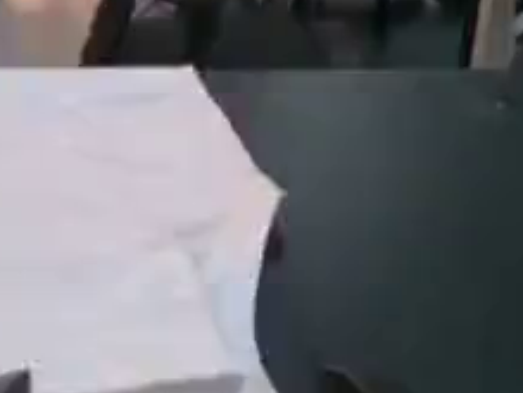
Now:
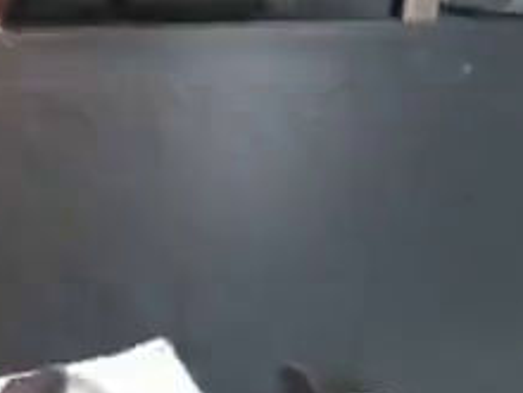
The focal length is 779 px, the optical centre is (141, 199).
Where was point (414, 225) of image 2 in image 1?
[460, 218]
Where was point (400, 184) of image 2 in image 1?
[450, 190]
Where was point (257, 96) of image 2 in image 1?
[329, 123]
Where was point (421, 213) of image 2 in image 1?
[467, 211]
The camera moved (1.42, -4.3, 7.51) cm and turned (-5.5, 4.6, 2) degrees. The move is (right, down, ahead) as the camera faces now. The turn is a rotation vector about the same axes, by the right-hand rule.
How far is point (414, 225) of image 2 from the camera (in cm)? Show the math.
In image 1: (460, 218)
Lens distortion: small
Corrected for the turn = (460, 218) rotated by (5.5, -4.6, -2) degrees = (389, 134)
Shift in y = 134 - 225 = -91 px
Pixels from centre = 134 - 199 = -65 px
Depth = (focal length * move down - pixels from centre * move ahead) / shift = (779 * (-4.3) - (-65) * 7.51) / (-91) = (-3349.7 - (-488.15)) / (-91) = -2861.55 / (-91) = 31.4 cm
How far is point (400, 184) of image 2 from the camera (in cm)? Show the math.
In image 1: (450, 190)
Lens distortion: small
Corrected for the turn = (450, 190) rotated by (5.5, -4.6, -2) degrees = (380, 107)
Shift in y = 107 - 184 = -77 px
Pixels from centre = 107 - 199 = -92 px
Depth = (focal length * move down - pixels from centre * move ahead) / shift = (779 * (-4.3) - (-92) * 7.51) / (-77) = (-3349.7 - (-690.92)) / (-77) = -2658.78 / (-77) = 34.5 cm
